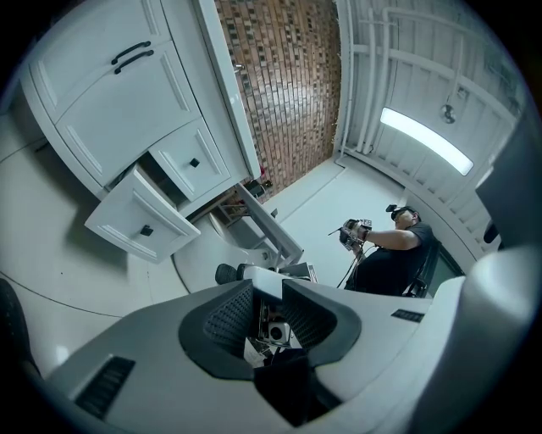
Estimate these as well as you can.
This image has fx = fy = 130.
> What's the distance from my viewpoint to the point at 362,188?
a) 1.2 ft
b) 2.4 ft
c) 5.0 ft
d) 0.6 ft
c)
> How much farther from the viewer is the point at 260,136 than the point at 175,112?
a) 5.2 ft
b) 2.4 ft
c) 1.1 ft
b)
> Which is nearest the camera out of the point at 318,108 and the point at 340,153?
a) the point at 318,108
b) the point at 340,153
a)
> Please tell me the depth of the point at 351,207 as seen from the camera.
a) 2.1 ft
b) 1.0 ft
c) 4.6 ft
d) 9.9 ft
c)
